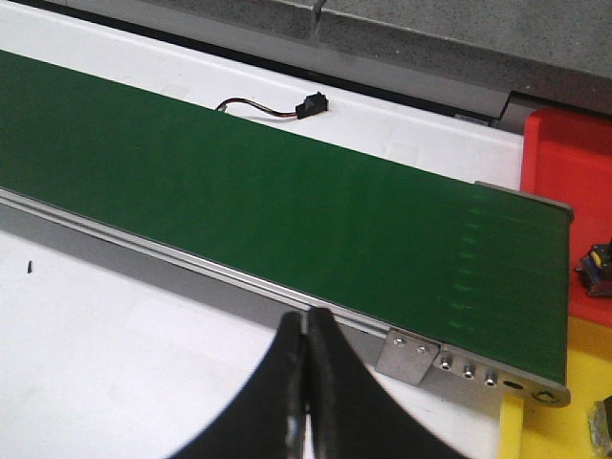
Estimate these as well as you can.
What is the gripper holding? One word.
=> Nothing
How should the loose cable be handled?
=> Grip it gently by the black connector rather than pulling on the thin wires.
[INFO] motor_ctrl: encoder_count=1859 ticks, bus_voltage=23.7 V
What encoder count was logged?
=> 1859 ticks
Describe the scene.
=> A long green conveyor with a metal frame runs diagonally across a white surface. A thin cable with a black connector lies behind it, and a red bin and a yellow bin are at the right. Dark gripper fingers show at the bottom edge, and a grey ledge runs along the back.
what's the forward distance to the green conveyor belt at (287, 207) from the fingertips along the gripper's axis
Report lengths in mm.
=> about 249 mm
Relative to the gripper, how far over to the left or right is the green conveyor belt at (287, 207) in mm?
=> 17 mm left
